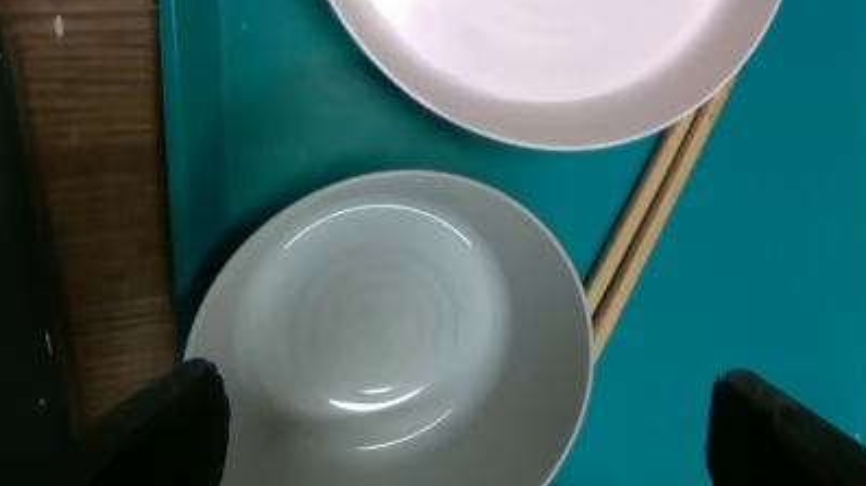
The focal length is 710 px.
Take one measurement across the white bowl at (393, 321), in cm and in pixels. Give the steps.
Actual size: about 12.0 cm
Edge pixels: (190, 355), (592, 355)
Size in the image = 592 - 190 = 402 px
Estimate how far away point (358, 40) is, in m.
0.219
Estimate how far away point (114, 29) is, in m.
0.216
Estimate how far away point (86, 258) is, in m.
0.219
